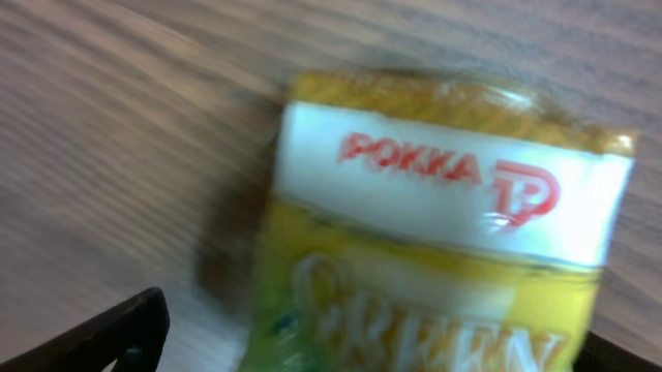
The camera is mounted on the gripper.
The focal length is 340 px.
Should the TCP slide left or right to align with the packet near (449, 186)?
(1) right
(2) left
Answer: 1
